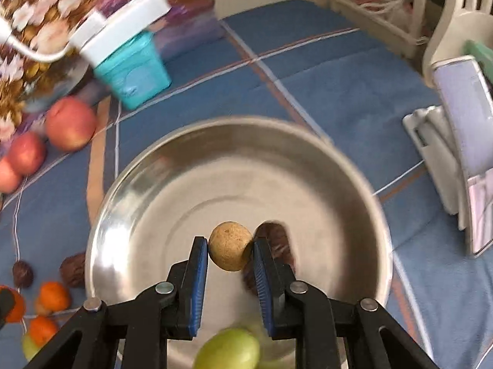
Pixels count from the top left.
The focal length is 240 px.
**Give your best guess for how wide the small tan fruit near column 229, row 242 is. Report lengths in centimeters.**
2.2 centimetres

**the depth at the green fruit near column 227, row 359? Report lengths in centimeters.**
11.4 centimetres

